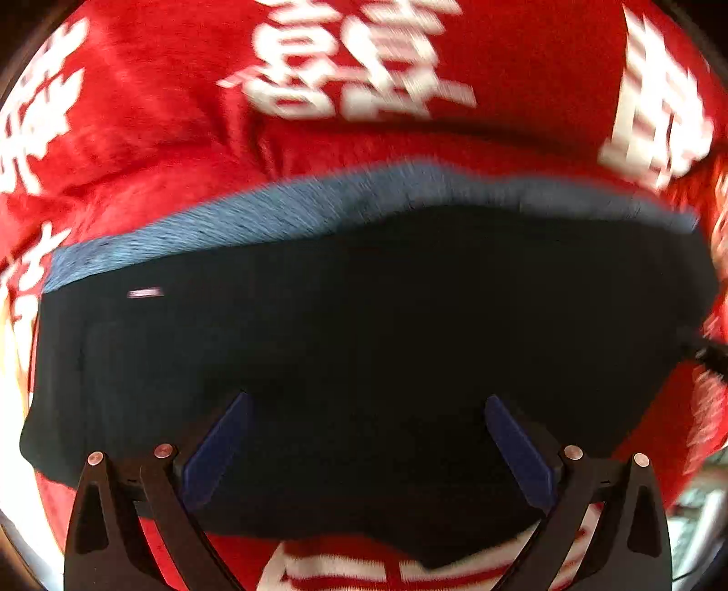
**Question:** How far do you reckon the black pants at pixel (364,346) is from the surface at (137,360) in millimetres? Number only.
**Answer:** 132

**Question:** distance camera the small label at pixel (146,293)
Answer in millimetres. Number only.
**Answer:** 132

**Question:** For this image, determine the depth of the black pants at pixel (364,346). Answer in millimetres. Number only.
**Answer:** 128

